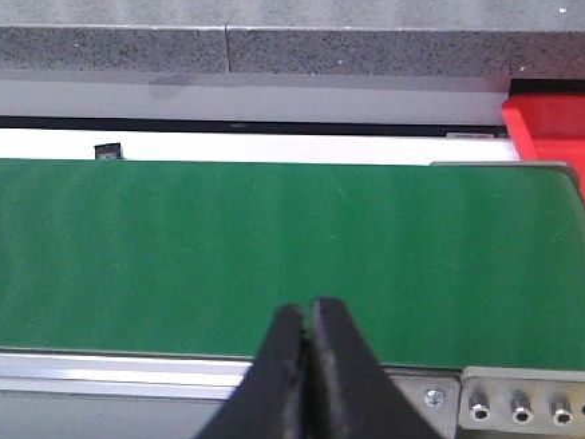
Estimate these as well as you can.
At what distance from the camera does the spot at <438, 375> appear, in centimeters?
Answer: 24.2 centimeters
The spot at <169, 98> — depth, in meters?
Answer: 0.563 meters
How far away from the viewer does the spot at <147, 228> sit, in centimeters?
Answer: 32.7 centimeters
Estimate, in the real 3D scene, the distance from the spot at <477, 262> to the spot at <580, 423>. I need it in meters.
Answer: 0.078 meters
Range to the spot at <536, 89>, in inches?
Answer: 20.2 inches
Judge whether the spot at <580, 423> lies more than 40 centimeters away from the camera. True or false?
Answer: false
